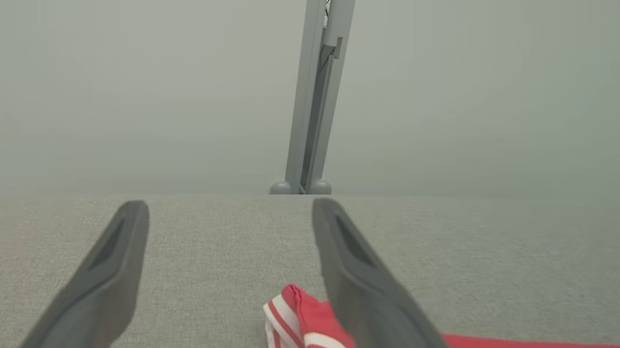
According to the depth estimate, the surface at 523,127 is 83 centimeters from the camera.
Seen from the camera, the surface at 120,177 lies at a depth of 73 centimeters.
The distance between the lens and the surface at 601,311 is 36 centimeters.
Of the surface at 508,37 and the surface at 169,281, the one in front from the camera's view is the surface at 169,281.
